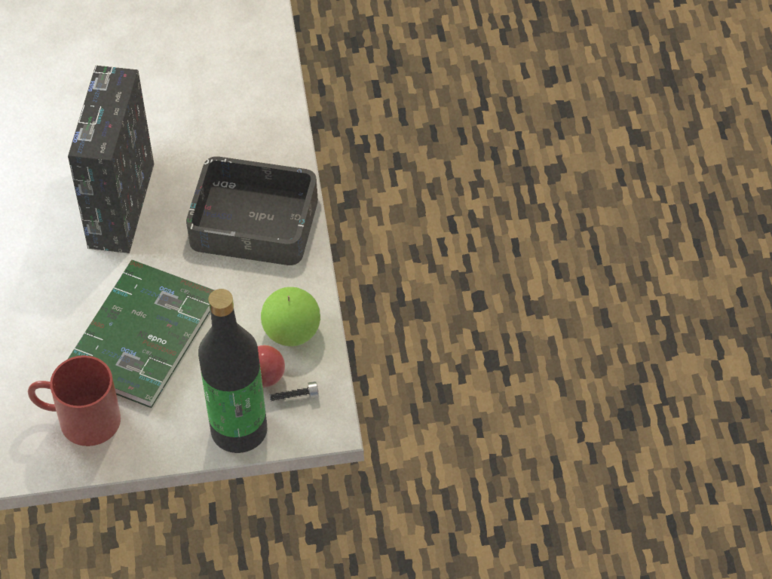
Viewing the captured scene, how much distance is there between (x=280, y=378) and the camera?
308.4cm

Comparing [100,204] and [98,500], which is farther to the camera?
[98,500]

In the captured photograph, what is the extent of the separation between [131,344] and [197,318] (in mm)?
98

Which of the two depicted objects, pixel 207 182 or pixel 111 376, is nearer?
pixel 111 376

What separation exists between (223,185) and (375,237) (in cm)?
114.1

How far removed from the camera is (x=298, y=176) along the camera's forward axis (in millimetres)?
3257

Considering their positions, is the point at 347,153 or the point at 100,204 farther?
the point at 347,153

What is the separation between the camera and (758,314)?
14.083ft

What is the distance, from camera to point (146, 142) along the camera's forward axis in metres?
3.26

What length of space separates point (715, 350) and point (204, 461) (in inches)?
58.52

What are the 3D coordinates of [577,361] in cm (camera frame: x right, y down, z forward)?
(35.3, 13.3, 424.1)

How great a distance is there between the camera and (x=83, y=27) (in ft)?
11.43

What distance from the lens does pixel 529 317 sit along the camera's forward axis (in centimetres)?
430.2

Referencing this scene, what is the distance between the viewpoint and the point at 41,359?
123.38 inches

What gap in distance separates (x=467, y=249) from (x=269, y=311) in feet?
4.42

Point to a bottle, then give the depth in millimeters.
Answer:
(231, 379), 2896 millimeters

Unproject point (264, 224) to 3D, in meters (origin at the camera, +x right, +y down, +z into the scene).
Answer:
(-0.172, -0.093, 3.256)

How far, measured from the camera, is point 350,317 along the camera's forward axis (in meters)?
4.31

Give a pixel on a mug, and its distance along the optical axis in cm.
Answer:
(82, 399), 308.9 cm
